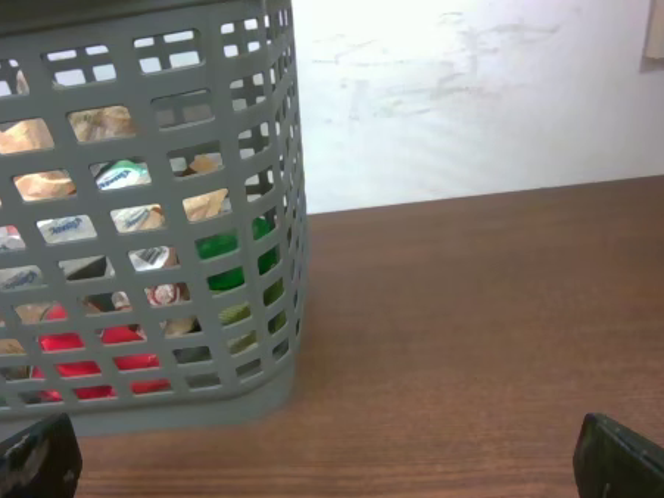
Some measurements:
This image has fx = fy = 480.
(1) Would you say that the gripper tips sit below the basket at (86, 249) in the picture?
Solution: yes
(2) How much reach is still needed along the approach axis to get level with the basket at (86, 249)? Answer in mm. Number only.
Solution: 136
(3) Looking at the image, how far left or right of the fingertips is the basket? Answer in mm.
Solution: 117 left
